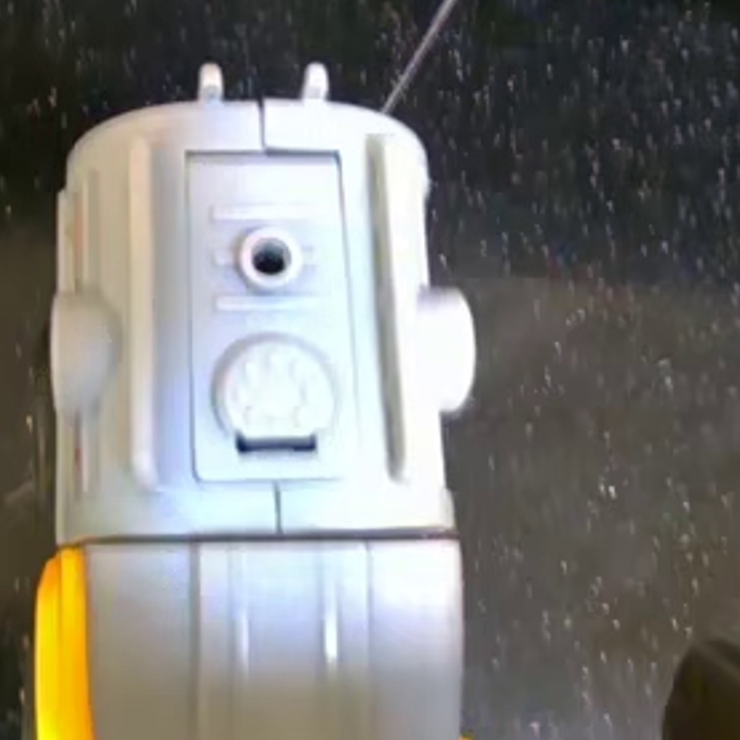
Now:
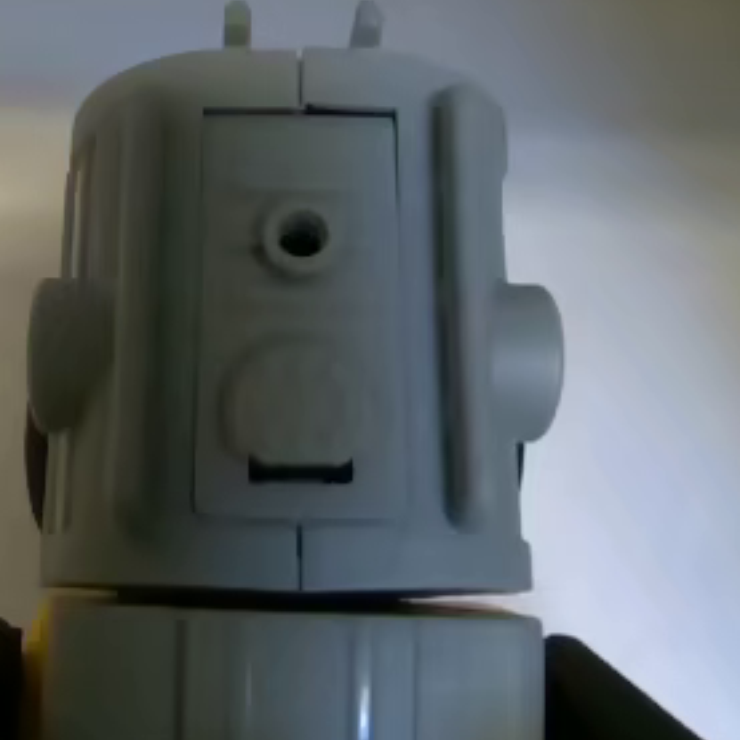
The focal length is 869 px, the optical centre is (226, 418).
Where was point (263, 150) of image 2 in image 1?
moved
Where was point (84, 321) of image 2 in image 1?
moved
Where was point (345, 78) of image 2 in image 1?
moved
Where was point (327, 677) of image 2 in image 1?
moved
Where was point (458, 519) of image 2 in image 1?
moved
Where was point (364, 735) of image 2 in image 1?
moved
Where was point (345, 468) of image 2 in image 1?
moved
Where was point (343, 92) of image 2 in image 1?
moved
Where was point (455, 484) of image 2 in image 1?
moved
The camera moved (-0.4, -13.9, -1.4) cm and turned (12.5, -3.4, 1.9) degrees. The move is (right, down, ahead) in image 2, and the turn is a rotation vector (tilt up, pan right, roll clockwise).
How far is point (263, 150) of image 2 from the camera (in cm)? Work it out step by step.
Same point in image 1: it moved, so can't triangulate
Depth ≈ 8.2 cm
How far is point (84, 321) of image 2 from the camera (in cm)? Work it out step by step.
Same point in image 1: it moved, so can't triangulate
Depth ≈ 8.0 cm
